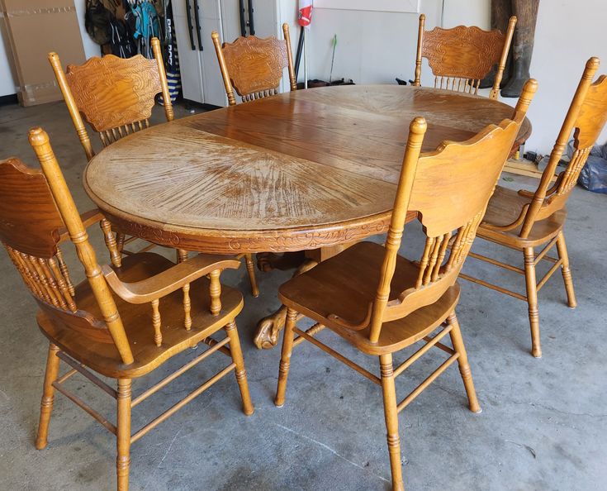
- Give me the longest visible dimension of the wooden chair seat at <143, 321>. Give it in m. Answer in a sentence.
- Tip to tip, the wooden chair seat at <143, 321> measures about 0.54 m.
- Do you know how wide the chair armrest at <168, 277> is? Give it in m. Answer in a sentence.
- The real-world width of the chair armrest at <168, 277> is close to 0.06 m.
